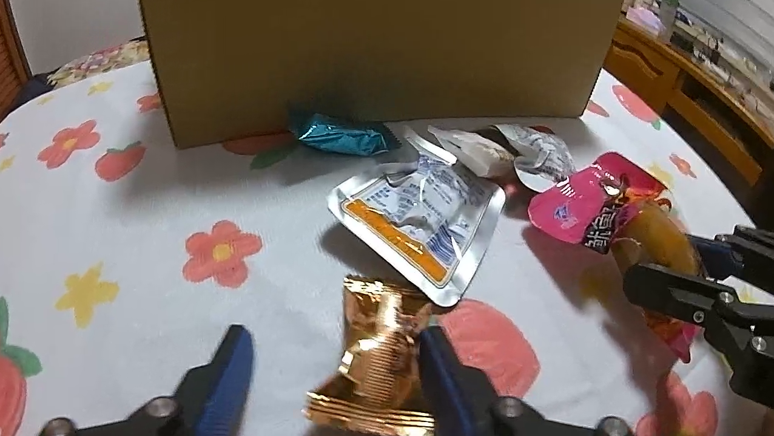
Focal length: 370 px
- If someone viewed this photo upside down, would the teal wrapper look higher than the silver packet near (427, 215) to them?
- no
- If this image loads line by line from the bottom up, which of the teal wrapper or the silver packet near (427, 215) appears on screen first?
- the silver packet
